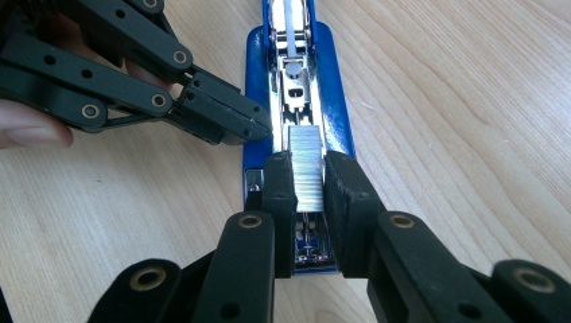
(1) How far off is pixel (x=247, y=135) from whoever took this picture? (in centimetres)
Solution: 12.5 centimetres from the camera.
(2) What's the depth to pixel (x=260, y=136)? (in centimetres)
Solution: Depth: 12.7 centimetres.
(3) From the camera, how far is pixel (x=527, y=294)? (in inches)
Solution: It's about 2.0 inches away.
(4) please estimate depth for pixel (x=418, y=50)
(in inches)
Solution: Looks like 6.7 inches.
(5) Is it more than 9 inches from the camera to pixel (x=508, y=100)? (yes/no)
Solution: No
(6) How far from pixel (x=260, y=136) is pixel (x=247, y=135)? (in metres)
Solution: Roughly 0.006 metres in a straight line.
